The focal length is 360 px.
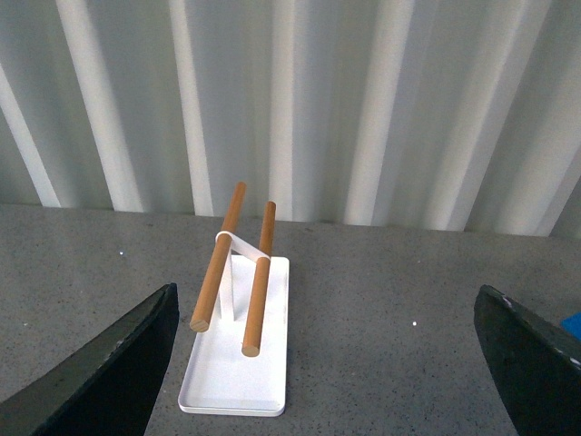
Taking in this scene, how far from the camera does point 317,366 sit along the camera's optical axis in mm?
407

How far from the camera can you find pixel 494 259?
1.998ft

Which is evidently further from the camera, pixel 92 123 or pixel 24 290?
pixel 92 123

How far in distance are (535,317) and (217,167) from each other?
584 millimetres

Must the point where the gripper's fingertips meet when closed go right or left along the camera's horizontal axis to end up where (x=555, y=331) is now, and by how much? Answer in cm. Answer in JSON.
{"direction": "right", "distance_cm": 4.9}

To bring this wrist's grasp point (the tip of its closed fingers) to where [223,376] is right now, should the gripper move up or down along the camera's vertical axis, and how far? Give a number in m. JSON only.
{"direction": "down", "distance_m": 0.144}

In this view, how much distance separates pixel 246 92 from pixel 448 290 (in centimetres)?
43.8

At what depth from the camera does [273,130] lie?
0.593 m

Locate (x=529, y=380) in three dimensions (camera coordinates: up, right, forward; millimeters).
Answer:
(-34, 53, 79)

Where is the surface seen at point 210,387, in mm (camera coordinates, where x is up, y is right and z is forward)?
(-172, -84, 378)

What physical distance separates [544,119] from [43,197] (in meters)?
0.885

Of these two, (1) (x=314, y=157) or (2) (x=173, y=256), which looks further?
(1) (x=314, y=157)

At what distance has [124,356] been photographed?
72 mm

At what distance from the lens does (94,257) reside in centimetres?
56.2

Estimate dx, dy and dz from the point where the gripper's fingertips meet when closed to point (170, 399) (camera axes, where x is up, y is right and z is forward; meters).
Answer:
(-0.157, -0.131, 0.264)

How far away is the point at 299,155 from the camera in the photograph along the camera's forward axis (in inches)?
23.71

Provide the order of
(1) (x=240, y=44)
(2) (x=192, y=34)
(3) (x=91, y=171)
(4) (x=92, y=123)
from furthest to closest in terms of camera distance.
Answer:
(3) (x=91, y=171) → (4) (x=92, y=123) → (1) (x=240, y=44) → (2) (x=192, y=34)

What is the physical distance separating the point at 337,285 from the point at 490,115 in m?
0.349

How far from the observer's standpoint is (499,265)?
1.948ft

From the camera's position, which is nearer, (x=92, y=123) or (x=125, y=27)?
(x=125, y=27)

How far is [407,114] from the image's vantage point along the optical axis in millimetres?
571

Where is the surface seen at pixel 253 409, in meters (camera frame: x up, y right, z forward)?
(-0.185, -0.036, 0.359)

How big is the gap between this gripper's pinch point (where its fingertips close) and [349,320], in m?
0.390

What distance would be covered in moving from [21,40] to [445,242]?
2.456 feet

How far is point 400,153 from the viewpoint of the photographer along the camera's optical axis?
0.609 meters

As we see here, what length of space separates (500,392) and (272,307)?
406 millimetres

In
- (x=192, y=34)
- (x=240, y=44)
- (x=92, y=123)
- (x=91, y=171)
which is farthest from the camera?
(x=91, y=171)
